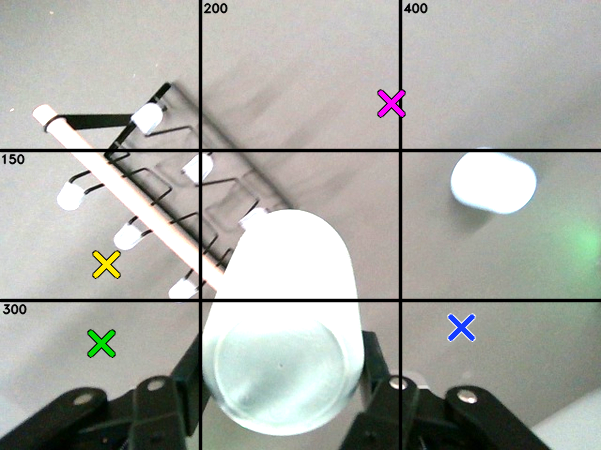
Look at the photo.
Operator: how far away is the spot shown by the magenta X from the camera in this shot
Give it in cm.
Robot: 46.4 cm
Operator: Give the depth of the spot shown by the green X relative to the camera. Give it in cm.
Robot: 54.9 cm
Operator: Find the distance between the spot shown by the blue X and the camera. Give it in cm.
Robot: 56.2 cm
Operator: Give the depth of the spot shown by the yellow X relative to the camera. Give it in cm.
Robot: 51.3 cm
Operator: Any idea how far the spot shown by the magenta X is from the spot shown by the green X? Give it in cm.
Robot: 54.6 cm
